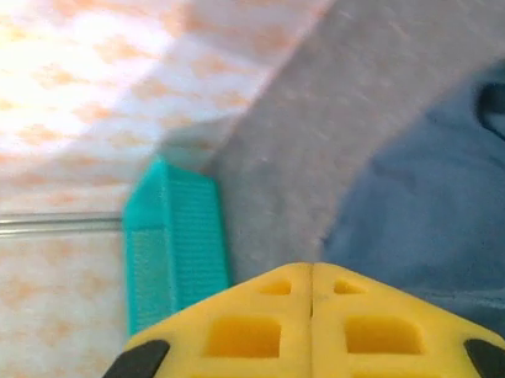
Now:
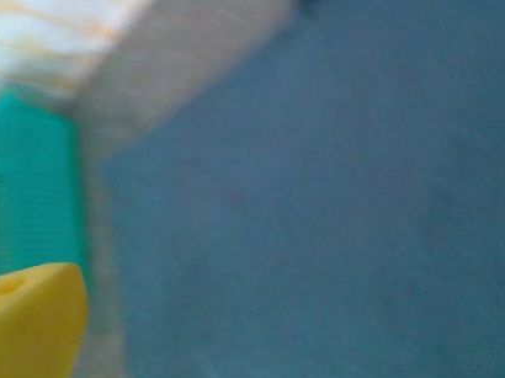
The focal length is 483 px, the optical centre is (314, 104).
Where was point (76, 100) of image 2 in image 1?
[217, 160]
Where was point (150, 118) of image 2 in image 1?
[286, 187]
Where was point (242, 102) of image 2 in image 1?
[374, 183]
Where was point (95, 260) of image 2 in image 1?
hidden
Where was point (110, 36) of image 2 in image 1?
[243, 103]
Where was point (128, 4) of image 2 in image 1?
[258, 73]
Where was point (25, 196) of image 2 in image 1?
[181, 257]
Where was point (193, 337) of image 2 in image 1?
out of view
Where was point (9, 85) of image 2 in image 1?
[161, 150]
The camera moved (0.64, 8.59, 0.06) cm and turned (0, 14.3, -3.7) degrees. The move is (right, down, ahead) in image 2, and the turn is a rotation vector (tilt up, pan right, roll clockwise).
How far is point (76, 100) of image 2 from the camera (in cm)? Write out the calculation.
Match in image 1: (217, 160)
Lens distortion: small
With the camera's turn undone = (217, 160) rotated by (0, -14.3, 3.7) degrees = (78, 154)
Parallax in y = 154 - 100 = 54 px
Pixels from centre = 154 - 104 = 50 px
Depth = (focal length * move down - pixels from centre * move ahead) / parallax = (483 * 8.59 - 50 * 0.06) / 54 = (4148.97 - 3) / 54 = 4145.97 / 54 = 76.8 cm
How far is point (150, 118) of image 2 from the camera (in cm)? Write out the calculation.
Match in image 1: (286, 187)
Lens distortion: small
With the camera's turn undone = (286, 187) rotated by (0, -14.3, 3.7) degrees = (155, 185)
Parallax in y = 185 - 118 = 67 px
Pixels from centre = 185 - 104 = 81 px
Depth = (focal length * move down - pixels from centre * move ahead) / parallax = (483 * 8.59 - 81 * 0.06) / 67 = (4148.97 - 4.86) / 67 = 4144.11 / 67 = 61.9 cm
